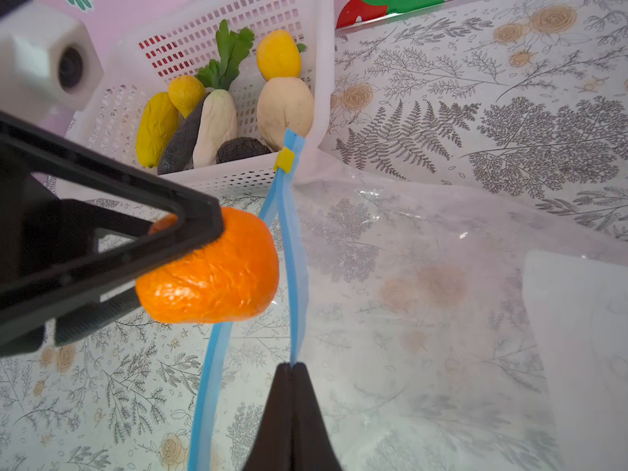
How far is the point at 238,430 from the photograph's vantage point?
0.26 meters

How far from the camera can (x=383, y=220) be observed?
289mm

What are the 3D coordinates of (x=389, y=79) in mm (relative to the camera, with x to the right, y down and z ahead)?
(95, -186, 342)

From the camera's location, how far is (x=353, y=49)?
0.38m

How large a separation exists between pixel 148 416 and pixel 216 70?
0.43 m

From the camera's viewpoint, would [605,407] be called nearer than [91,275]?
No

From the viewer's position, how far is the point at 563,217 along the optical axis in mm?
248

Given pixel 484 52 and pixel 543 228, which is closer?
pixel 543 228

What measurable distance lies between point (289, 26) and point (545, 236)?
34.6 centimetres

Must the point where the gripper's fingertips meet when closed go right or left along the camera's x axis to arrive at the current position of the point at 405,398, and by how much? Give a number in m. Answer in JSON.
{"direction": "right", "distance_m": 0.086}

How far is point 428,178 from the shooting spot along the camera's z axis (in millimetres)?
290

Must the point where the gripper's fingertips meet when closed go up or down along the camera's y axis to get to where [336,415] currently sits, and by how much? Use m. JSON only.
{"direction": "down", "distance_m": 0.105}

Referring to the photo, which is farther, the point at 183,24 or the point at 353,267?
the point at 183,24

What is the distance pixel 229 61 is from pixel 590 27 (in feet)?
1.34

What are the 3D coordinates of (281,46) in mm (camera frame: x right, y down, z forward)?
(-42, -222, 325)

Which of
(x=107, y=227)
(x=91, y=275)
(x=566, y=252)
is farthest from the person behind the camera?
(x=566, y=252)

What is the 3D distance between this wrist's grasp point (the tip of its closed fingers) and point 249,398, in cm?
21.3

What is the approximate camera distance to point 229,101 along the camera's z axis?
1.157 ft

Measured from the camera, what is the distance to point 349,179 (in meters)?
0.32

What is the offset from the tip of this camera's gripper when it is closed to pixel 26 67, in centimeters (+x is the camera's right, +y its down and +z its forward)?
(-11.4, -11.6, 0.7)

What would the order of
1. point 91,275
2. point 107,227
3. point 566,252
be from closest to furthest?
point 91,275, point 107,227, point 566,252

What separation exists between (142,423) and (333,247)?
0.29m

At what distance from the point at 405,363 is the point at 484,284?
0.313 ft

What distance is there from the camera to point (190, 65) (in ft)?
1.24

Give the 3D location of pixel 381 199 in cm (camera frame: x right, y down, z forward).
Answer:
(7.3, -3.8, 29.7)

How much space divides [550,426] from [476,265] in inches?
4.55

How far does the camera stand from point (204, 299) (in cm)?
9.8
